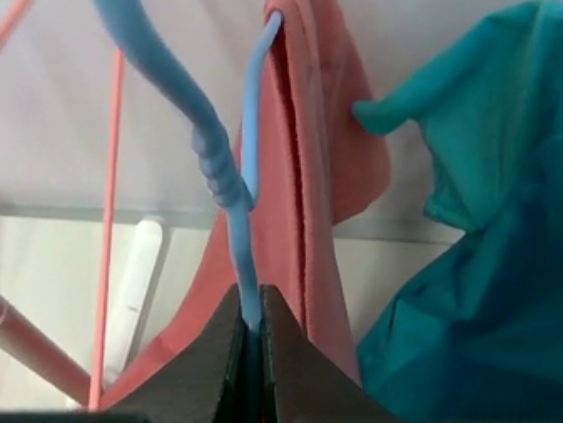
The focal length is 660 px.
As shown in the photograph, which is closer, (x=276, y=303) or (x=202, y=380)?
(x=202, y=380)

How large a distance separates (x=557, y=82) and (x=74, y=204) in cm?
53.7

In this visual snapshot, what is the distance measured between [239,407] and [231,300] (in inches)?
1.98

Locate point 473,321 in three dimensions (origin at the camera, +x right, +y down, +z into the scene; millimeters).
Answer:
(127, 73, 436)

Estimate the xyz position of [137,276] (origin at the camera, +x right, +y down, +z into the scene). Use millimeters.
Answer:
(-140, 63, 632)

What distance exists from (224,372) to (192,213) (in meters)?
0.590

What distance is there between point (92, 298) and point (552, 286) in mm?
456

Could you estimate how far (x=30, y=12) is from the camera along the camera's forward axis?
0.461 meters

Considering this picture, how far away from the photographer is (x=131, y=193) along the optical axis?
66.2cm

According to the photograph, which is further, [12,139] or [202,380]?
[12,139]

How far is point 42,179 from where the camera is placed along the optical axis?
662 mm

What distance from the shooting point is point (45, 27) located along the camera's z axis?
0.473 m

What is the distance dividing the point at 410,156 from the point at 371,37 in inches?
5.45

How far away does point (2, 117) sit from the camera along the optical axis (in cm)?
57.6

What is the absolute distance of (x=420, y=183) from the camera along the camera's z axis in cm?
58.3

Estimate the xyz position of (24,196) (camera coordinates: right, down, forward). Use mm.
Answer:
(-277, -16, 695)

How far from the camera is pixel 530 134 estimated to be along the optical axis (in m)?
0.320

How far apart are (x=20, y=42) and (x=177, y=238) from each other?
9.95 inches

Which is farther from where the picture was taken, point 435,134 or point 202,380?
point 435,134

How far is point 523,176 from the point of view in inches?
13.47

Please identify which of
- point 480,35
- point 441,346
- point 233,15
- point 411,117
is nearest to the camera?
point 480,35

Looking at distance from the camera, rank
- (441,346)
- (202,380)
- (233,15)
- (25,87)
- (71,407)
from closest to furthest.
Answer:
(202,380), (233,15), (441,346), (25,87), (71,407)

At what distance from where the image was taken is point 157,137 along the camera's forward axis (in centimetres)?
57.6
